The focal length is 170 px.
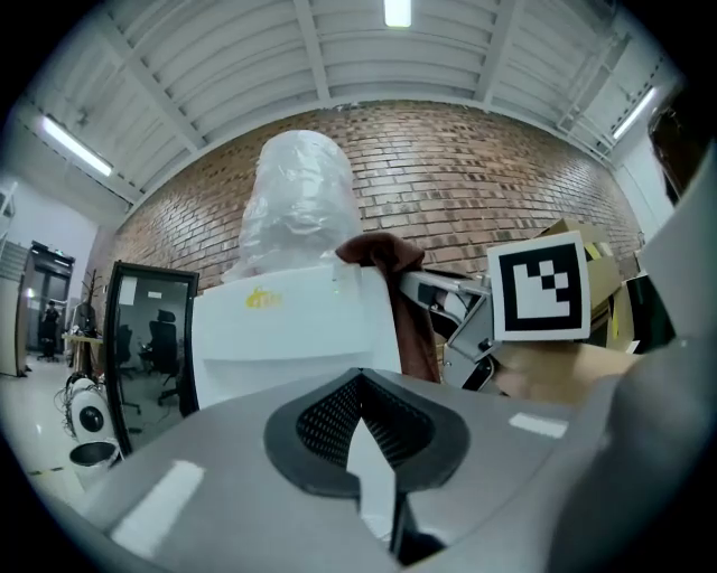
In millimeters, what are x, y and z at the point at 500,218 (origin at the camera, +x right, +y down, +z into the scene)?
(690, -320, 639)

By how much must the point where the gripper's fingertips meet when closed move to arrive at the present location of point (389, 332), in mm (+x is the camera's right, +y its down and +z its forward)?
(27, -2, 66)

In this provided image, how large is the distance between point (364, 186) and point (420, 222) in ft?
1.031

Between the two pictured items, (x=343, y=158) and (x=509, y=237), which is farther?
(x=509, y=237)

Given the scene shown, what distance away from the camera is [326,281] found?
0.191 meters

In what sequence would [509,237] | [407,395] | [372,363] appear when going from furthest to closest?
[509,237]
[372,363]
[407,395]

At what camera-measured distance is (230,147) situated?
3.248 ft

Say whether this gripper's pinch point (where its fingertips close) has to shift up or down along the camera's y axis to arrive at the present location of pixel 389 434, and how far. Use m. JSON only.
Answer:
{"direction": "down", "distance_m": 0.031}

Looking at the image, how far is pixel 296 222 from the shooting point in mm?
263

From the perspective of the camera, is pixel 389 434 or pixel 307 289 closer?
pixel 389 434

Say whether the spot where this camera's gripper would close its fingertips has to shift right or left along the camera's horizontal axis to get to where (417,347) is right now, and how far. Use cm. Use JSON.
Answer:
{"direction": "right", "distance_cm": 6.4}

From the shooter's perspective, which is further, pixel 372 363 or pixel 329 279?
pixel 329 279

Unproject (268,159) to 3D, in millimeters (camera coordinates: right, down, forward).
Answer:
(-211, -301, 322)

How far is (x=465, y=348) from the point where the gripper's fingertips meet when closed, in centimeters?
7.9

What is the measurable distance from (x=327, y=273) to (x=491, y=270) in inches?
6.22

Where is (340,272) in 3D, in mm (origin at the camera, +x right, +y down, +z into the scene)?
(-19, -15, 193)

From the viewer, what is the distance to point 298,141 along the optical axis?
1.033 feet

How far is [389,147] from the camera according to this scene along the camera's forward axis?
0.794 metres

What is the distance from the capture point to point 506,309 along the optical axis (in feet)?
0.290

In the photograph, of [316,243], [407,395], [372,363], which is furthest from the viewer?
[316,243]

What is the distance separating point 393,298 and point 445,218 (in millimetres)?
651

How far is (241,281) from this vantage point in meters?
0.200

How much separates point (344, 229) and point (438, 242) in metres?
0.488

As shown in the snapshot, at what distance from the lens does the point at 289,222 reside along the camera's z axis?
26.0 centimetres

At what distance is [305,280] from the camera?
193 mm

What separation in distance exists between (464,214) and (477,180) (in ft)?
0.930

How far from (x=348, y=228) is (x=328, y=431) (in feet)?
1.022
